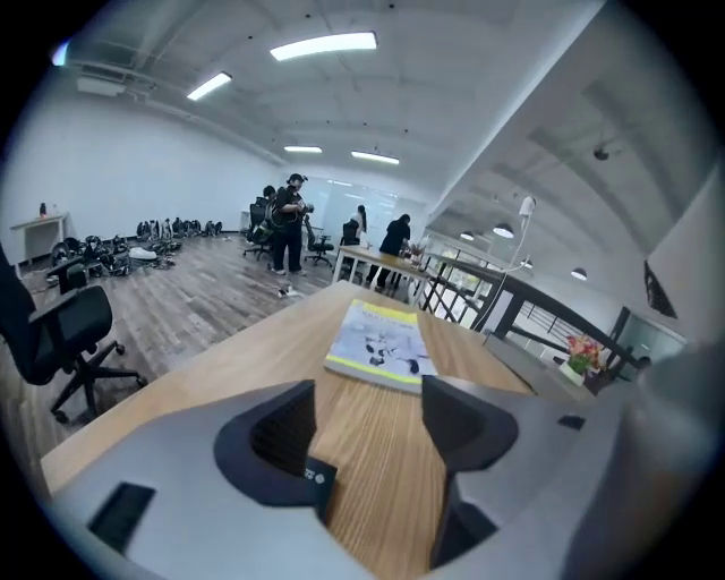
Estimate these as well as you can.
> Are the camera and point (256, 153) separated by more than 9 m? (yes/no)
No
> In this image, is the yellow-edged book over 0.16 m away from the camera? (yes/no)
Yes
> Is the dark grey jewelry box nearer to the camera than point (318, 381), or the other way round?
Not in this picture
> How far back from the lens is point (247, 271)?
2.289 m
